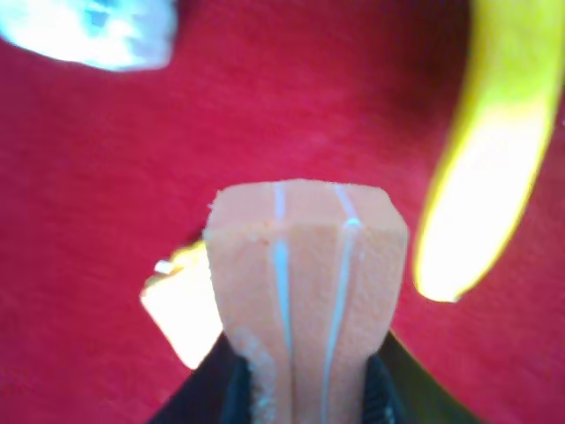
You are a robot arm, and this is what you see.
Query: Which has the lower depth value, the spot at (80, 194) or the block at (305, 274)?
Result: block at (305, 274)
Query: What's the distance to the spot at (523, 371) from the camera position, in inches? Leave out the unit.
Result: 10.7
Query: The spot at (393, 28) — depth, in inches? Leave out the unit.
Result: 8.9
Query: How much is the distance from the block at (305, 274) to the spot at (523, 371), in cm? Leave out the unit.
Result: 23.2
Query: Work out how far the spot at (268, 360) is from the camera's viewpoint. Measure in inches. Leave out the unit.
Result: 3.6
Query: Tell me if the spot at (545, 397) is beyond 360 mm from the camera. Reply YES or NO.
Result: NO
